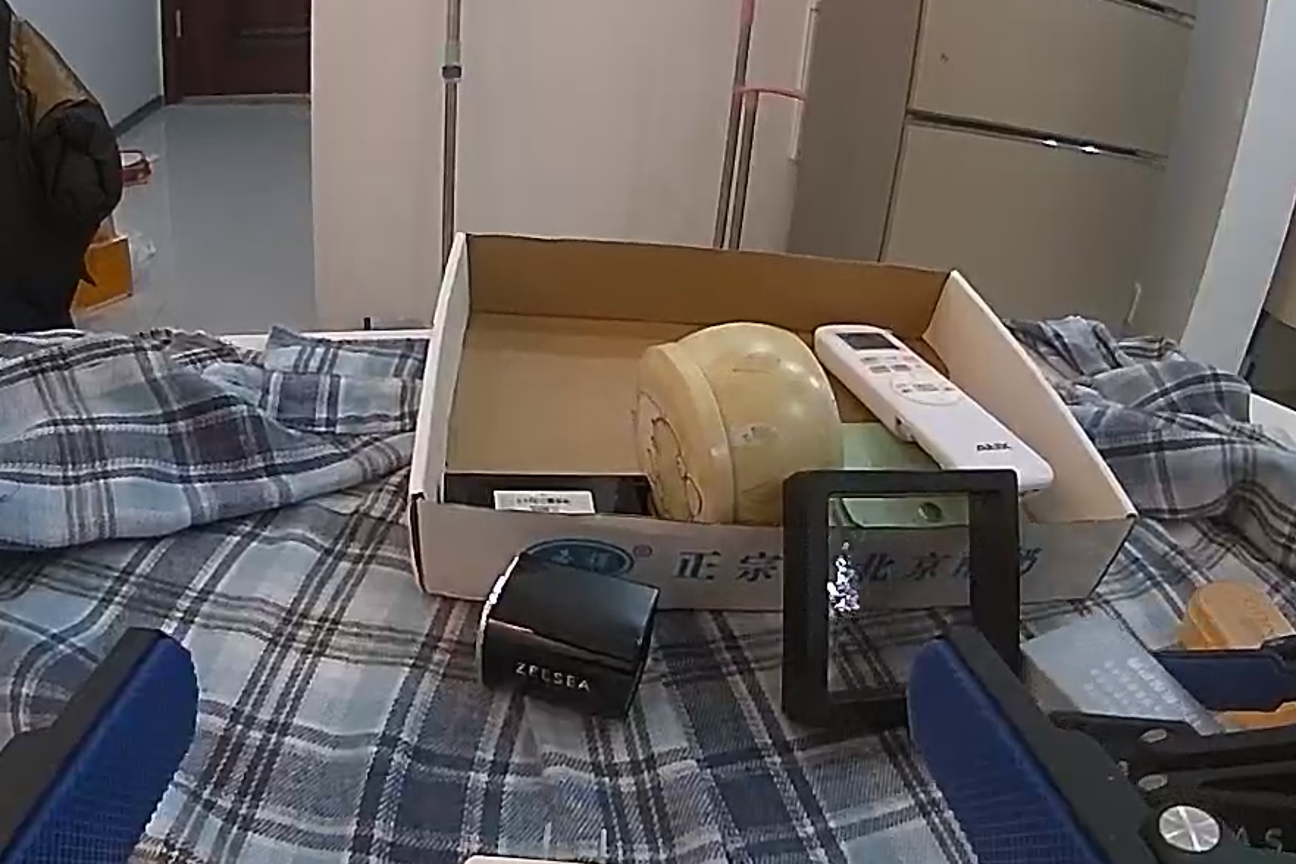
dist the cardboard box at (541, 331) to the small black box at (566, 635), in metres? 0.206 metres
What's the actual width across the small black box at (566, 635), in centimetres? 4.3 centimetres
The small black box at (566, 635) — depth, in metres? 0.219 metres
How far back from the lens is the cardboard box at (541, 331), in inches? 16.0 inches
